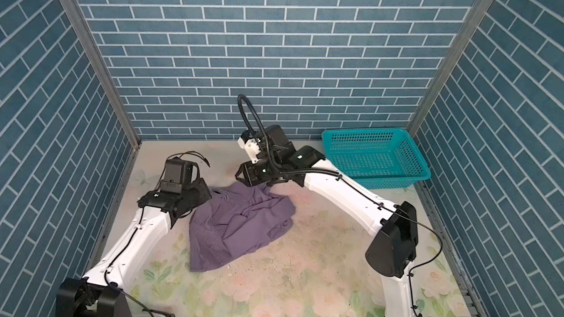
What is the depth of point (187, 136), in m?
1.260
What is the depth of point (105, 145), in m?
1.043
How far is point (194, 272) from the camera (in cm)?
87.1
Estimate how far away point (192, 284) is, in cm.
85.1
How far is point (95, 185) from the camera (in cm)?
97.8
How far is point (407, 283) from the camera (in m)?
0.579
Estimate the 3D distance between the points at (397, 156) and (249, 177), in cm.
73.2
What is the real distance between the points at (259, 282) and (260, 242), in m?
0.117
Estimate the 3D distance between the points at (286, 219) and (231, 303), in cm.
30.8
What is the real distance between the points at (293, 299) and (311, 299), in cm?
5.0
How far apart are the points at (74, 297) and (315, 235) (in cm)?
71.0
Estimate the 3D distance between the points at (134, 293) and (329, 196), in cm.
65.7
